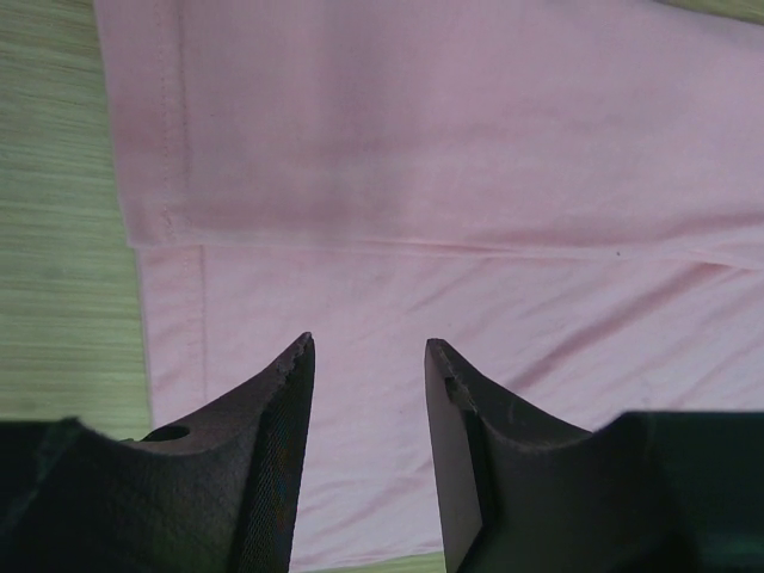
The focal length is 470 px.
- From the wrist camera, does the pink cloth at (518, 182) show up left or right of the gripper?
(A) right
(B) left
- A
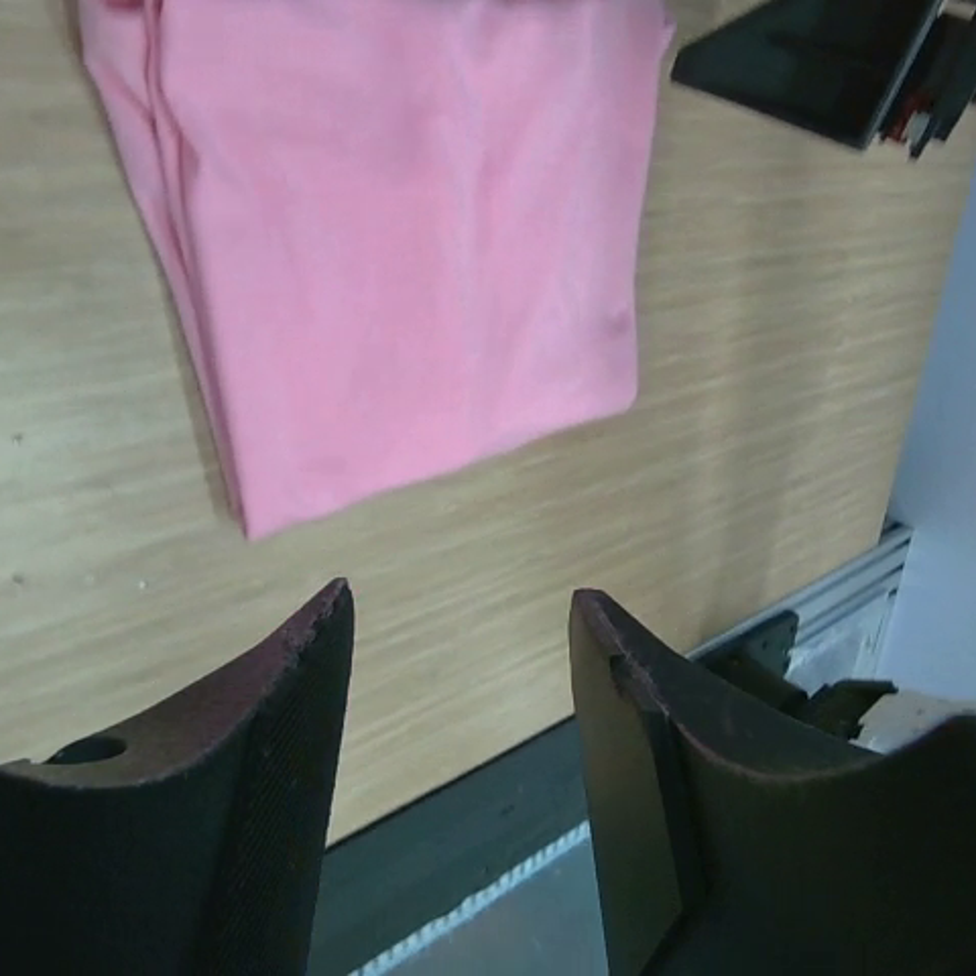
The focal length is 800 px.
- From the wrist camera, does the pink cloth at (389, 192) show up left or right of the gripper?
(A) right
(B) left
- B
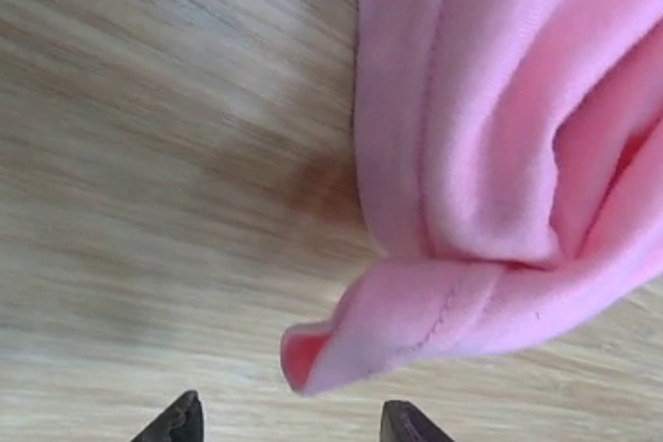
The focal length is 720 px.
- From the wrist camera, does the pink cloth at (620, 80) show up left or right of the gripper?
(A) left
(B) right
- B
